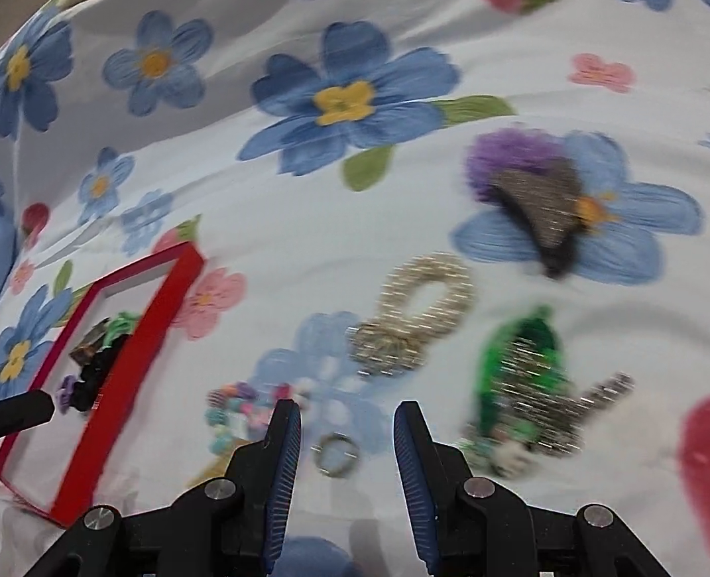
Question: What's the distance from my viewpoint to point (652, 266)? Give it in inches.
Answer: 7.6 inches.

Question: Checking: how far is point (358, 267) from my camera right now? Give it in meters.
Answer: 0.294 meters.

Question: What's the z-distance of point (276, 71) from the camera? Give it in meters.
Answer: 0.501 meters.

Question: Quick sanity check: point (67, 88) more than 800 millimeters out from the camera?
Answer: Nope.

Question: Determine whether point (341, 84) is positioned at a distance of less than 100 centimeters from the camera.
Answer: Yep.

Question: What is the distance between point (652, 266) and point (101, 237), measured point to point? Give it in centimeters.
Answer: 67.6 centimeters.

